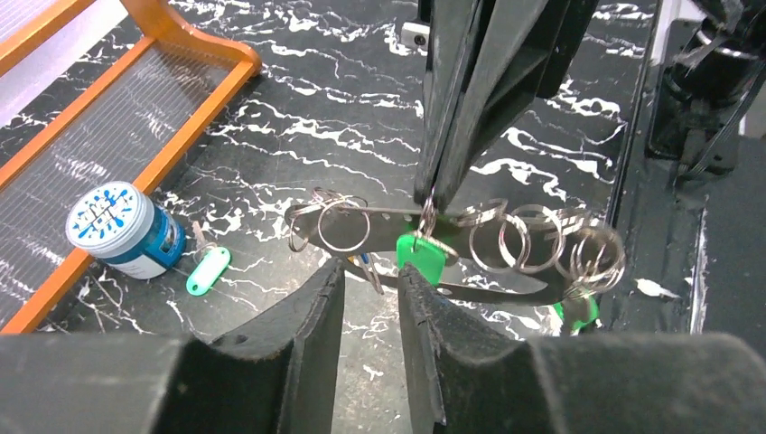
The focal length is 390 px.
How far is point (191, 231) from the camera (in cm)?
38.2
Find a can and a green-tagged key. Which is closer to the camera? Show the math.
Can: at (123, 230), depth ≈ 30.8 cm
Green-tagged key: at (424, 255), depth ≈ 15.0 cm
Compare the depths: 15.0 < 30.8
Answer: green-tagged key
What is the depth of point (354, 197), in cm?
37.8
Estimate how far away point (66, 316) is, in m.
0.353
